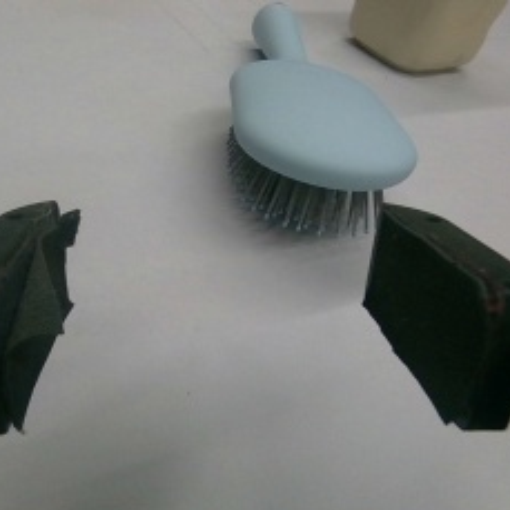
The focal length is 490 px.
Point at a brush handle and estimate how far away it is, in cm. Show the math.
Pixel: (277, 34)
Edge pixels: (254, 39), (299, 28)
Size in the image = √((299 − 254)² + (39 − 28)²) = 46 px
Physical size ≈ 2.9 cm
Depth = focal length × physical size ÷ size in the image = 490 × 2.9 ÷ 46 = 30.9 cm
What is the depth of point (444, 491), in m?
0.136
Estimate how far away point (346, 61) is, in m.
0.353
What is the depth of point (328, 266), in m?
0.194
